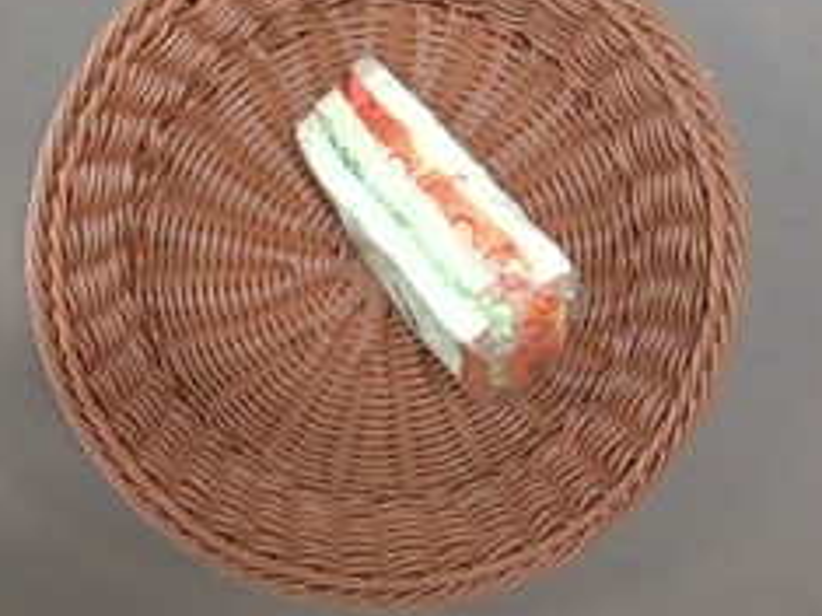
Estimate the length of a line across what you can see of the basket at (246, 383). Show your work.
Physical size ≈ 29.0 cm
Opposite edges: (29, 248), (743, 248)
Size in the image = 743 - 29 = 714 px
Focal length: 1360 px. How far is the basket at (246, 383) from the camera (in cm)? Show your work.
Depth = focal length · physical size / size in the image = 1360 · 29.0 / 714 = 55.2 cm
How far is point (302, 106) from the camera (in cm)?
57.9
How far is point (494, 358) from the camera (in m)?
0.484
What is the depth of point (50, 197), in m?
0.552
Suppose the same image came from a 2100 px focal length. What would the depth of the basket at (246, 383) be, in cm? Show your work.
Depth = focal length · physical size / size in the image = 2100 · 29.0 / 714 = 85.3 cm
